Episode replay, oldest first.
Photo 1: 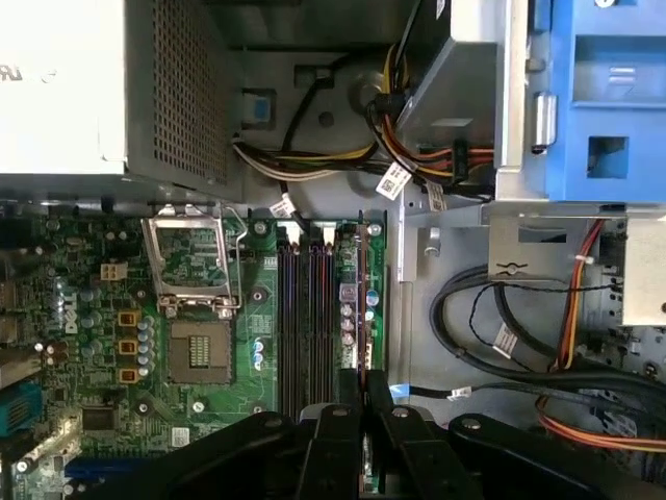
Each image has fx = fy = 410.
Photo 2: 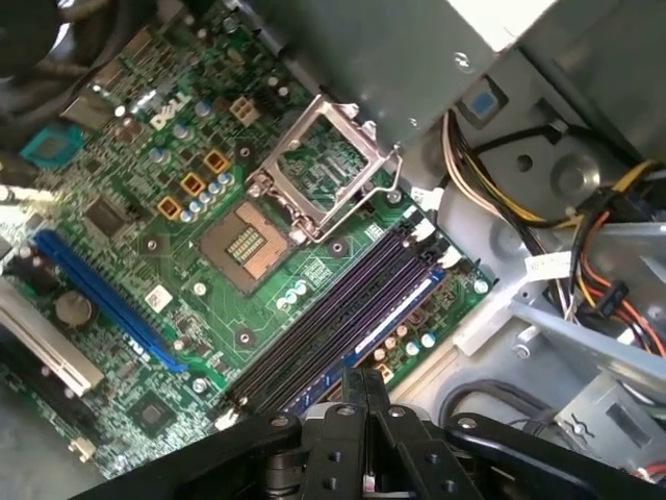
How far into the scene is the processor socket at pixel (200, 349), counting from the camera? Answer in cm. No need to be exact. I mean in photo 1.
26 cm
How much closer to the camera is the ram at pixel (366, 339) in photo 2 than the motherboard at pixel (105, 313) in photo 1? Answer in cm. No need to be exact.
5 cm
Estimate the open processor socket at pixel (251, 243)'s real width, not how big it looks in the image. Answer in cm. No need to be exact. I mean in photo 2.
4 cm
